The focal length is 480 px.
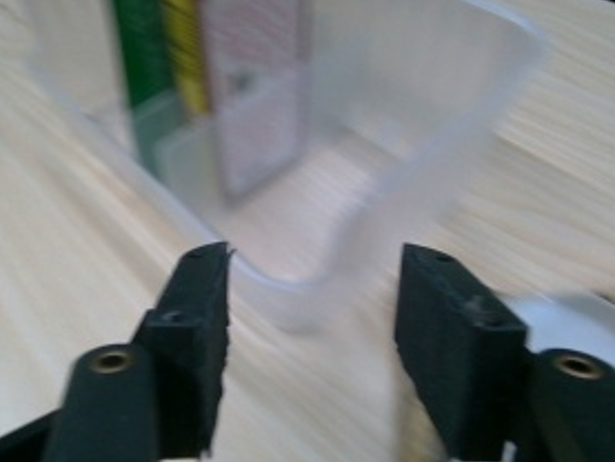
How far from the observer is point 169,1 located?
178 mm

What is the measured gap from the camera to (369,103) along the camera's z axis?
0.284 metres

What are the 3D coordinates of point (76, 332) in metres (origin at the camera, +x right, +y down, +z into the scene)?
(-0.106, 0.046, 0.211)

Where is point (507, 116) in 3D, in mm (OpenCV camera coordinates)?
(121, -70, 307)

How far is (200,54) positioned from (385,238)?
10.5 centimetres

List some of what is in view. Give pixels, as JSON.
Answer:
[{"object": "bin", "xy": [462, 112]}]

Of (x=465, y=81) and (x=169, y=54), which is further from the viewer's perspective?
(x=465, y=81)

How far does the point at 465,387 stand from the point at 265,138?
18.6 centimetres

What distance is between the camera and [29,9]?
0.825 feet

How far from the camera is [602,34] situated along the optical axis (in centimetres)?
36.5

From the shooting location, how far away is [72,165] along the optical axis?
0.277m

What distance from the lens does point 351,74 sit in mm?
266

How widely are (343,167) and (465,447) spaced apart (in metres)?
0.214

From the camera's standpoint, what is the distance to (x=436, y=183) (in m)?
0.208

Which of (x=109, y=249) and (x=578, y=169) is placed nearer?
(x=109, y=249)

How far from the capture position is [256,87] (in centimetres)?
21.8

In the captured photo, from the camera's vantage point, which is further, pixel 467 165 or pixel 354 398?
pixel 467 165

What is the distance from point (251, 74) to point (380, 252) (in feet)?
0.316
